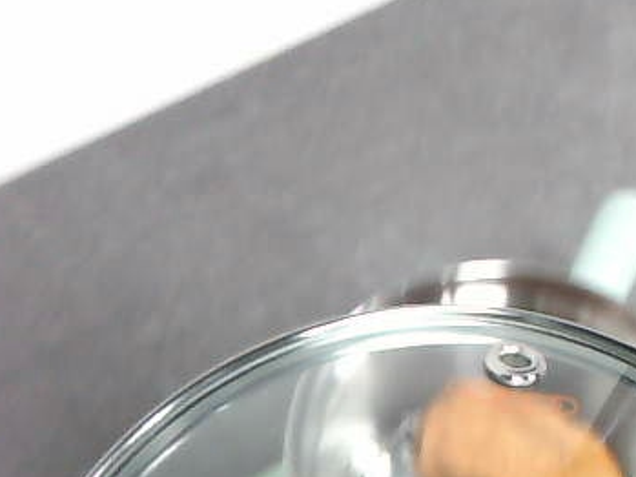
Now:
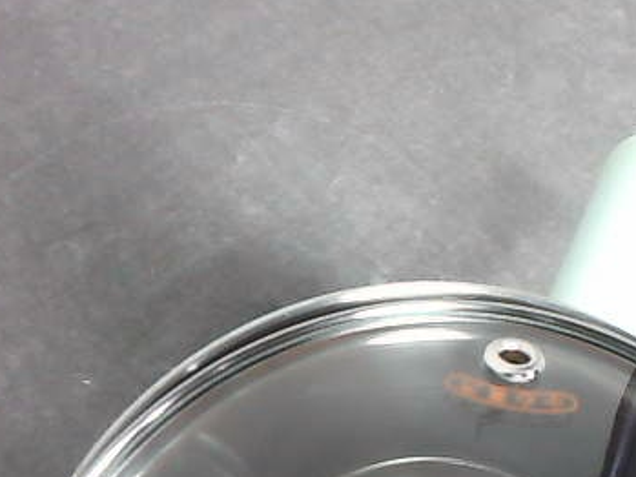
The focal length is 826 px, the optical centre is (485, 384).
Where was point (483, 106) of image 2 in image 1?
[521, 208]
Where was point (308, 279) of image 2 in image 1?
hidden
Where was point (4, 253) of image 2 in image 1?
[205, 312]
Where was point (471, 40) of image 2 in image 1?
[510, 167]
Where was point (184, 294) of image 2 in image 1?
hidden
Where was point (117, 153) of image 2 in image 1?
[275, 248]
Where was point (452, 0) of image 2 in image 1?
[497, 142]
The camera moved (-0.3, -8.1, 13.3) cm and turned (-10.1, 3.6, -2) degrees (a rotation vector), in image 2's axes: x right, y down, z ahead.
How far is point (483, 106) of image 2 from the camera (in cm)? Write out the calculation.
In image 1: (521, 208)
Lens distortion: small
Corrected for the turn = (521, 208) rotated by (10.1, -3.6, 2) degrees = (479, 49)
Shift in y = 49 − 106 = -57 px
Pixels from centre = 49 − 384 = -335 px
Depth = (focal length × move down − pixels from centre × move ahead) / shift = (826 × (-8.1) − (-335) × 13.3) / (-57) = (-6690.6 − (-4455.5)) / (-57) = -2235.1 / (-57) = 39.2 cm
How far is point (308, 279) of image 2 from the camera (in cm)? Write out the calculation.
In image 1: hidden, so can't triangulate
Depth ≈ 33.7 cm
